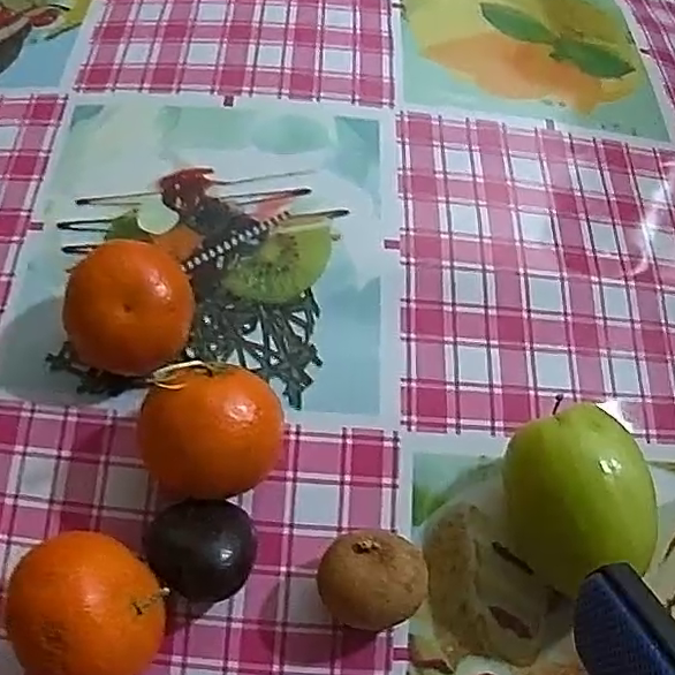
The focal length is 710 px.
Q1. Told to pick the object farther right in the photo, which should the robot choose: the green fruit located at (579, 483) or the brown fruit located at (374, 577)?
A1. The green fruit.

Q2. Suppose the green fruit located at (579, 483) and the brown fruit located at (374, 577) swapped spots. In the image, which side of the green fruit located at (579, 483) would the brown fruit located at (374, 577) then be on: right or left?
A2. Right.

